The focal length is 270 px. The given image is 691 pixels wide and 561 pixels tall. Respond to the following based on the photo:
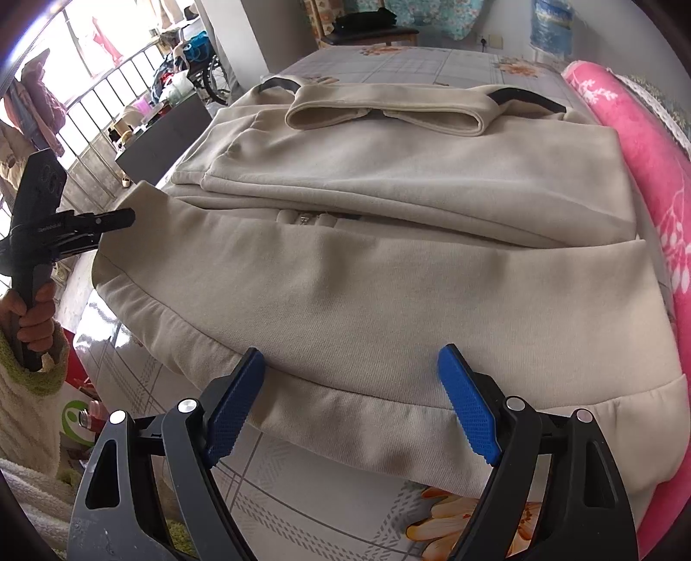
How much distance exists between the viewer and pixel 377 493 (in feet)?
0.33

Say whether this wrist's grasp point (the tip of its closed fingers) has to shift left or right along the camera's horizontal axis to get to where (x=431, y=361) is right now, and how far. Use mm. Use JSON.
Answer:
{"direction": "right", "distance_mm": 35}

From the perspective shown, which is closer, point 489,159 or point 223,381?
point 223,381

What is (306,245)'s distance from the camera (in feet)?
0.49

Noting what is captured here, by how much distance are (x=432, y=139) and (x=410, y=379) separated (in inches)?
7.06

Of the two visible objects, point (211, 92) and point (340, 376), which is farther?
point (211, 92)

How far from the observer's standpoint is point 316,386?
116mm

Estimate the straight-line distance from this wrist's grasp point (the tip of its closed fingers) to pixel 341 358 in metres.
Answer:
0.01

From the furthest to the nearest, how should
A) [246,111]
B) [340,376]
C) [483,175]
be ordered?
1. [246,111]
2. [483,175]
3. [340,376]

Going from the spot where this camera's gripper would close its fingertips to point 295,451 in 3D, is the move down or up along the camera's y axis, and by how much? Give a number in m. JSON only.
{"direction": "down", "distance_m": 0.052}

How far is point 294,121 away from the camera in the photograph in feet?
0.73

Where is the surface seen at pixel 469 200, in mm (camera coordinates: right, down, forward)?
(64, -45, 130)

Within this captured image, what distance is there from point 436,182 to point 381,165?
5.2 cm

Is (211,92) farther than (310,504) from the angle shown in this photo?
Yes

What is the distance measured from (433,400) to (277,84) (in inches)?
15.21

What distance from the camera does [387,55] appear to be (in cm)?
36.9

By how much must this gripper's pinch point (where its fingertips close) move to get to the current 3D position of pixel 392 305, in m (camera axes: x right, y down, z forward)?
(0.019, -0.025, 0.000)

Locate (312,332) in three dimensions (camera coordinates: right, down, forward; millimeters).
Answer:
(-20, 25, 129)

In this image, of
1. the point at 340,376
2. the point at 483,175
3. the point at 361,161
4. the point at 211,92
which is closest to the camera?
the point at 340,376

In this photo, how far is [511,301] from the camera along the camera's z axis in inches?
4.60

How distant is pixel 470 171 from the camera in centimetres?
15.6

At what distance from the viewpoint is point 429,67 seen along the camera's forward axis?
0.31m

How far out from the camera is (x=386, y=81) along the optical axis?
0.963 ft

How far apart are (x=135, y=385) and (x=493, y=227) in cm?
27.8

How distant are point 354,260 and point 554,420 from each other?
0.399 ft

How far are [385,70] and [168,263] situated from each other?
0.40m

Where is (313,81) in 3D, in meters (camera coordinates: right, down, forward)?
(-0.064, -0.332, 0.340)
